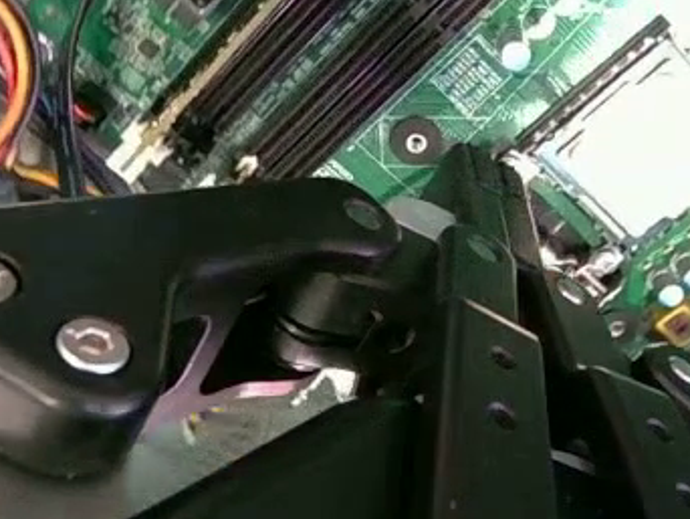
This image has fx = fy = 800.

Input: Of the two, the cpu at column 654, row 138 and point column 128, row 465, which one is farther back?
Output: cpu at column 654, row 138
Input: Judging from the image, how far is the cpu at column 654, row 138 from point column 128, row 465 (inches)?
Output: 5.5
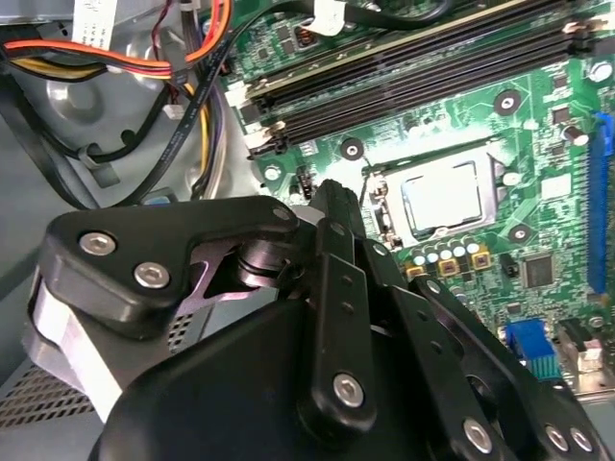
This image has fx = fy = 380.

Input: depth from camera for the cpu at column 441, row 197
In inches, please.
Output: 7.8
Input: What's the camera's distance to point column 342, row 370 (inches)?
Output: 2.6
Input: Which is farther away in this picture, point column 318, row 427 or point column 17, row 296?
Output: point column 17, row 296
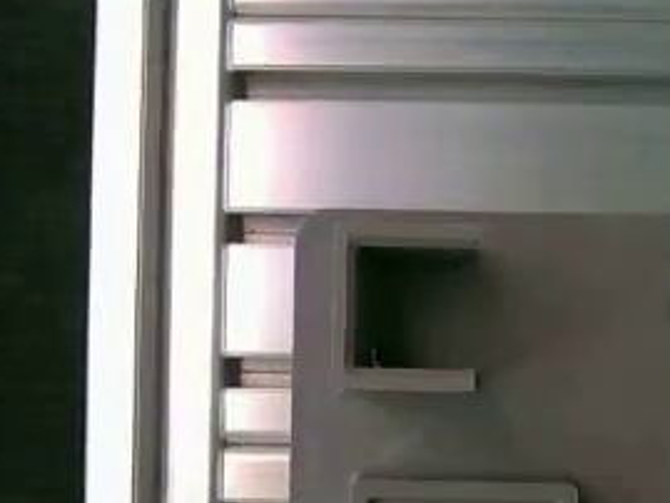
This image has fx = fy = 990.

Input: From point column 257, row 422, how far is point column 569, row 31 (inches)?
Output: 5.4
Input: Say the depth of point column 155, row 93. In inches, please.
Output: 11.3
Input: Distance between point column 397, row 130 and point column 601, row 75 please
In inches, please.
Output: 2.3
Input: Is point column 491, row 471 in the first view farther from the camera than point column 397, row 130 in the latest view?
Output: no
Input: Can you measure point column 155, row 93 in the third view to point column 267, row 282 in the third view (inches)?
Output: 2.5
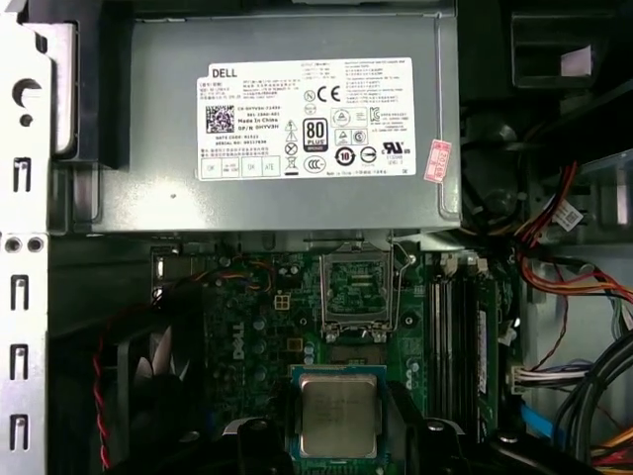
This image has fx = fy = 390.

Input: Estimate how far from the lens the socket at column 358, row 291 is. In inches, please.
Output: 11.0
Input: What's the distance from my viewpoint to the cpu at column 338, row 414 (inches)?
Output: 5.9
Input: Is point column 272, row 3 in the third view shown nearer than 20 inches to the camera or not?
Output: yes
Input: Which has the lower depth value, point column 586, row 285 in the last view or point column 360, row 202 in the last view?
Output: point column 360, row 202 in the last view
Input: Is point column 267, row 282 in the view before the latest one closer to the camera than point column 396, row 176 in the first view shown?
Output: no
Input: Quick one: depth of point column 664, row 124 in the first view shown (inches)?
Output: 6.8
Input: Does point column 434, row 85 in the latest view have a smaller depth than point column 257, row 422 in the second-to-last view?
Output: yes
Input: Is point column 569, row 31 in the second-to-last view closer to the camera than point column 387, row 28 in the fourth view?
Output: no
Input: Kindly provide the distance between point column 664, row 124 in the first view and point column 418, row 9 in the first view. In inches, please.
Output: 2.4
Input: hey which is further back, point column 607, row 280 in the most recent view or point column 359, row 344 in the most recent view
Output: point column 359, row 344 in the most recent view
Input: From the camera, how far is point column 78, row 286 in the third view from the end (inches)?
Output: 2.7
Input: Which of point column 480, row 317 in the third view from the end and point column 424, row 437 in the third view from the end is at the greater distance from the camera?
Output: point column 480, row 317 in the third view from the end
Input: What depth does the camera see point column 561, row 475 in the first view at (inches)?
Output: 3.5
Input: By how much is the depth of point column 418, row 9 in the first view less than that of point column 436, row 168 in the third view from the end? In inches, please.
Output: 1.0
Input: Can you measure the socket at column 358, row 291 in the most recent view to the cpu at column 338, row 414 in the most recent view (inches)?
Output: 5.3
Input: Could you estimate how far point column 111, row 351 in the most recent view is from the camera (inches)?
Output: 5.5
